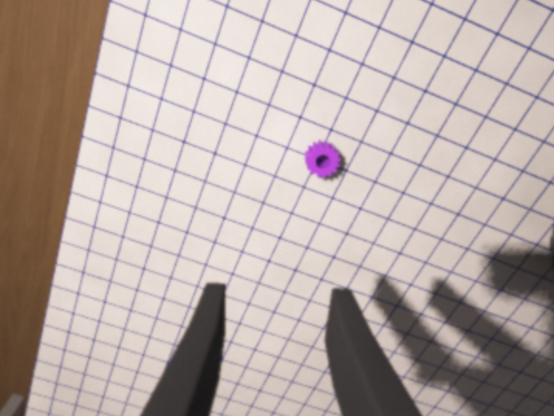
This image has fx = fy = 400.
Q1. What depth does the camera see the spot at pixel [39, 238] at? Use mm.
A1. Roughly 1284 mm.

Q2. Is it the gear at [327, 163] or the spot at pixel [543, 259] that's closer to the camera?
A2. The gear at [327, 163].

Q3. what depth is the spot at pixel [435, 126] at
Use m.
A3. Roughly 0.27 m.

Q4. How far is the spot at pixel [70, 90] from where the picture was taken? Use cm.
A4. Roughly 108 cm.

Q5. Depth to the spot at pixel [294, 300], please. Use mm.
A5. Roughly 335 mm.

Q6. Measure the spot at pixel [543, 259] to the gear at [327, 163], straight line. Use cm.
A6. Roughly 19 cm.

